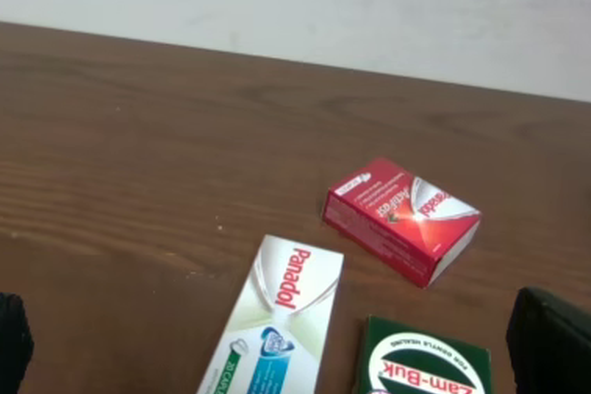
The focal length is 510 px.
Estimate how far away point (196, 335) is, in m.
0.28
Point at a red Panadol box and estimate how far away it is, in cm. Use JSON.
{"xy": [386, 208], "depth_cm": 34.5}
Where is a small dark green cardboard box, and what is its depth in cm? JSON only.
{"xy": [421, 369], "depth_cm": 24.9}
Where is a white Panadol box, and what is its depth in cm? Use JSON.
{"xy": [258, 385], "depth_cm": 23.1}
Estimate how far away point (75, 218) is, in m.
0.35
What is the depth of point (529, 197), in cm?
42.8
